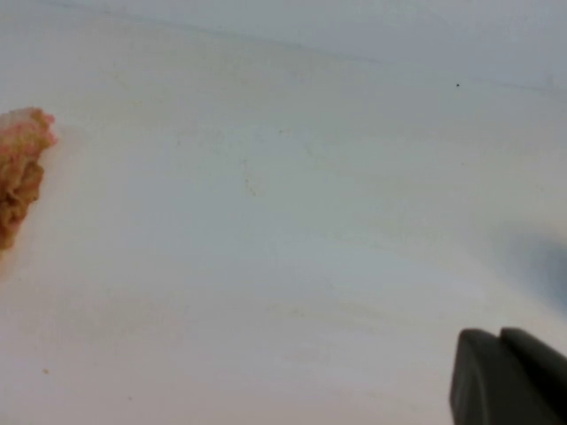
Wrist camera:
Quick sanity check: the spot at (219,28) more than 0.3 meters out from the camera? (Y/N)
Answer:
Y
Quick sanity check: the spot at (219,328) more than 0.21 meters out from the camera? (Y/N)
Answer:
Y
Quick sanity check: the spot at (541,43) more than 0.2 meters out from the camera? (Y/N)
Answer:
Y
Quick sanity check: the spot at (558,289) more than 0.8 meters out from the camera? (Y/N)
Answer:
N
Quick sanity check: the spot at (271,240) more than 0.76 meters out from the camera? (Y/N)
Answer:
N
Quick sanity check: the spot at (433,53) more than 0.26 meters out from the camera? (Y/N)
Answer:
Y
